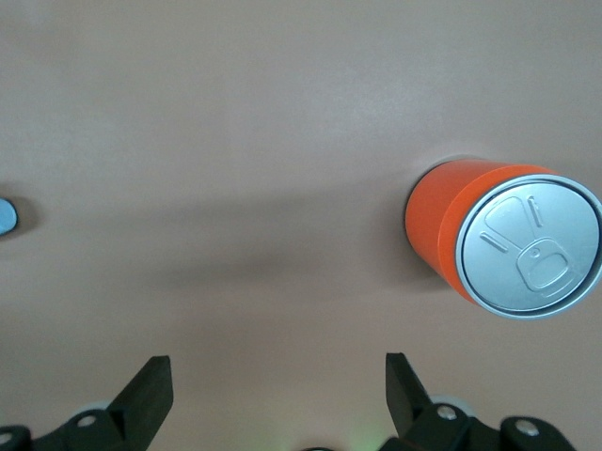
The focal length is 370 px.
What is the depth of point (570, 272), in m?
0.402
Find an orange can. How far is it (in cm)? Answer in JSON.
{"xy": [504, 245], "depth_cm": 39.7}
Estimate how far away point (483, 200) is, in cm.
38.7
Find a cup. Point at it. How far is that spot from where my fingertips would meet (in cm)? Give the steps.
Where the fingertips would meet: pixel (279, 359), depth ~ 16.4 cm
Cup: pixel (5, 217), depth ~ 58.7 cm
Forward = object depth - fingertip depth = 58.7 - 16.4 = 42.3 cm
Right of the fingertips ~ -47.5 cm
Down from the fingertips ~ -7.5 cm
Total distance = sqrt(forward**2 + right**2 + down**2) = sqrt(42.3**2 + (-47.5)**2 + (-7.5)**2) = 64.0 cm
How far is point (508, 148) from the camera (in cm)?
56.9
